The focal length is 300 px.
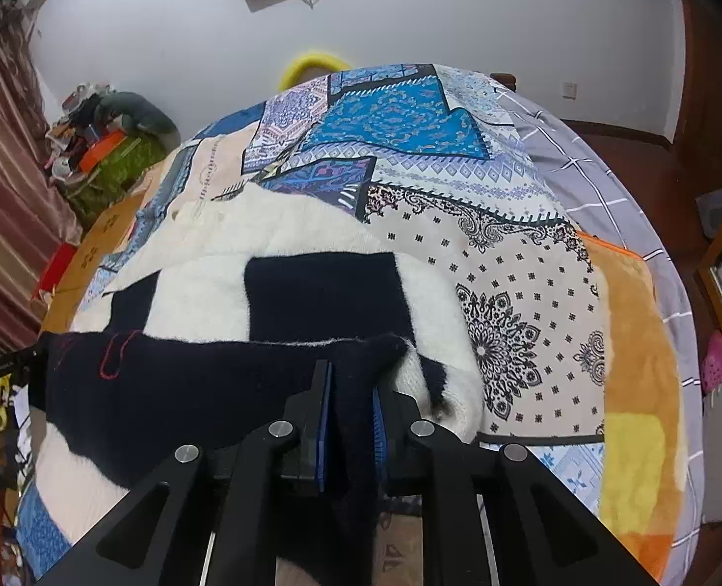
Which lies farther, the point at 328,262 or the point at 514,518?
the point at 328,262

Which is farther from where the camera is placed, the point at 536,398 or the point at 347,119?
the point at 347,119

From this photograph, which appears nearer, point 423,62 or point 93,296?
point 93,296

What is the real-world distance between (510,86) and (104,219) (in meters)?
1.300

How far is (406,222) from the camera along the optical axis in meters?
0.256

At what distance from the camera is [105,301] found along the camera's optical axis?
253mm

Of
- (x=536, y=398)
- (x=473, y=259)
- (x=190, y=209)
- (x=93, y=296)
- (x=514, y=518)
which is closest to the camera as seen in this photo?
(x=514, y=518)

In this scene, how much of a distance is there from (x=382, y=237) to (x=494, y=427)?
170 millimetres

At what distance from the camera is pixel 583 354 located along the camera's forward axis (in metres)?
0.200

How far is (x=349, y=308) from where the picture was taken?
0.172m

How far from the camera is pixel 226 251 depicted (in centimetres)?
23.9

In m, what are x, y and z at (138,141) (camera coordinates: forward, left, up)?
(1.194, 1.221, 0.854)

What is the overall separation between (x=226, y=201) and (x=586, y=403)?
0.393 metres

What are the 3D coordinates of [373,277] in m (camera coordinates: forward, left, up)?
(0.186, -0.008, 0.010)

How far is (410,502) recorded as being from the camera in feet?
0.425

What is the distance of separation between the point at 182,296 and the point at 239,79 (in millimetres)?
1488

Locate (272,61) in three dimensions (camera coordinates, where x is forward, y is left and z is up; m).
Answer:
(1.075, 0.397, 1.092)

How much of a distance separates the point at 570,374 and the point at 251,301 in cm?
24.7

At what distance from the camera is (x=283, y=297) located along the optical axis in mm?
183

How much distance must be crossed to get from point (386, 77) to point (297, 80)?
94.1 centimetres

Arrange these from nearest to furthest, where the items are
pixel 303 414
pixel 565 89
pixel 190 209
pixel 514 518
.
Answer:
pixel 514 518
pixel 303 414
pixel 190 209
pixel 565 89

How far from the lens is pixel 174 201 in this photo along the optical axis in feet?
1.731

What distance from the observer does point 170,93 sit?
113.1cm
